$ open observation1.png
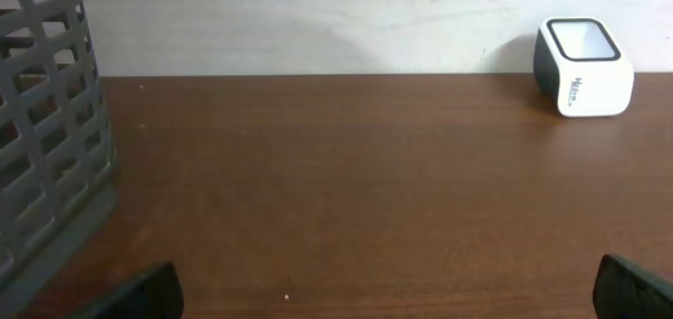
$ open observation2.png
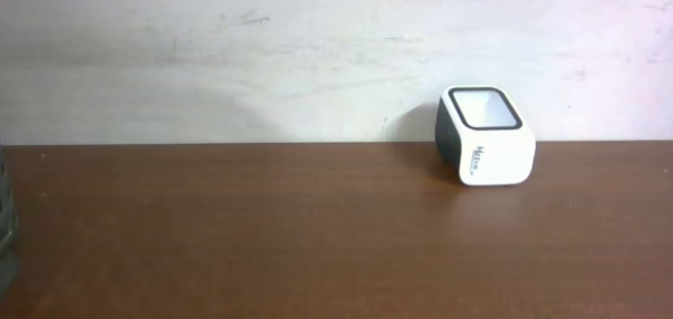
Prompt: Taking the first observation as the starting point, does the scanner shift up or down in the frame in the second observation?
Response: down

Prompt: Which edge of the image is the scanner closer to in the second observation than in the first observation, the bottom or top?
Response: bottom

